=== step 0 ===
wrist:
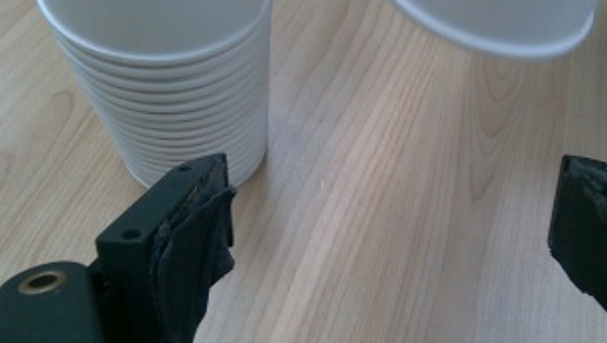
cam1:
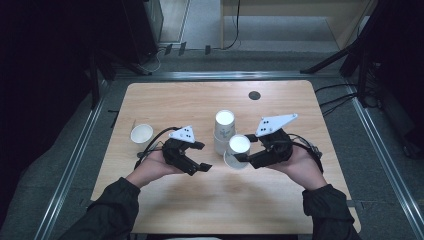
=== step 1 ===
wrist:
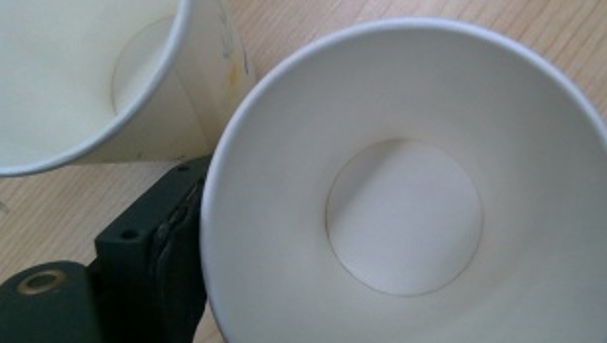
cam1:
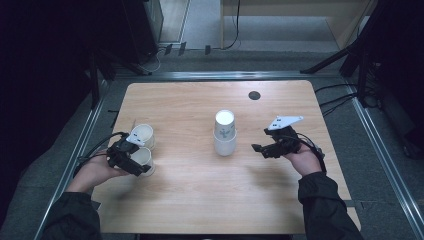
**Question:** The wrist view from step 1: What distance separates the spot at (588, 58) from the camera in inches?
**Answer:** 5.6

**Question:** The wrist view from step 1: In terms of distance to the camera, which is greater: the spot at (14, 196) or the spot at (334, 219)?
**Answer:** spot at (14, 196)

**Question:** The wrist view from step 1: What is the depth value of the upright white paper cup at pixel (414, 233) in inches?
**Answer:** 5.4

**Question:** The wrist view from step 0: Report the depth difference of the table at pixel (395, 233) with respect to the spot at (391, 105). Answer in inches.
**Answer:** -1.6

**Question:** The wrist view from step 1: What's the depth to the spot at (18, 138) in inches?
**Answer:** 4.3

